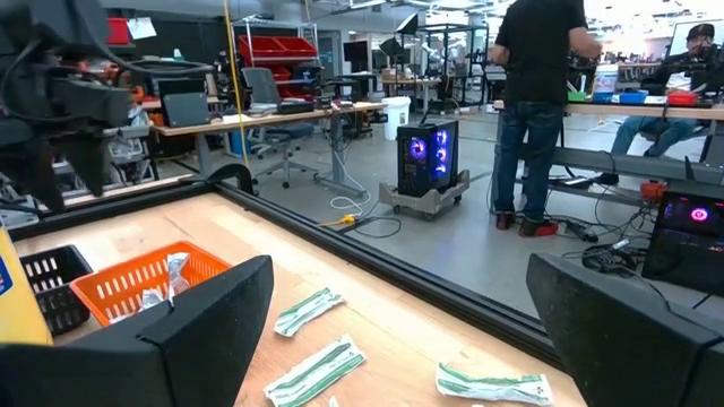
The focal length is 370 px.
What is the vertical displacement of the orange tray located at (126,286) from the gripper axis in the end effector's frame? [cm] Down 15.3 cm.
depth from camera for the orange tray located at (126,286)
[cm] 37.0 cm.
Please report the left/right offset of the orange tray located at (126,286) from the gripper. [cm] Left 25.2 cm.
